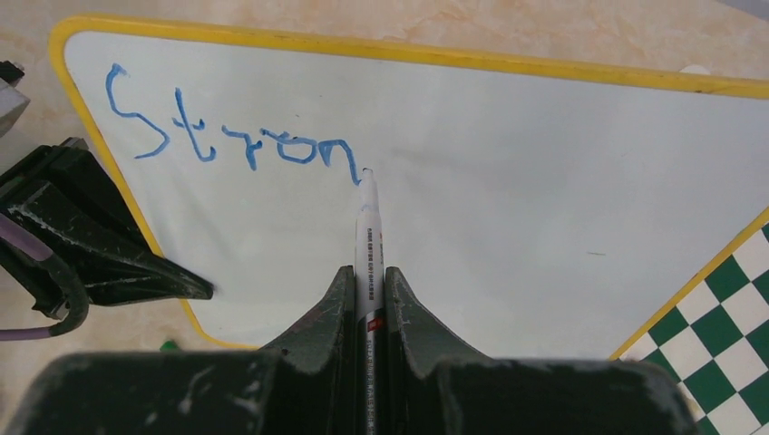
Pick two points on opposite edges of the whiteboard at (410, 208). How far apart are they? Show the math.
Real span ≈ 34.6 cm
Edges: (111, 170), (720, 249)
Span in the image = √((720 - 111)² + (249 - 170)²) = 614 px
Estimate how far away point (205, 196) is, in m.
0.223
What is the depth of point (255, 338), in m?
0.339
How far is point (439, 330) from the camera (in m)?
0.084
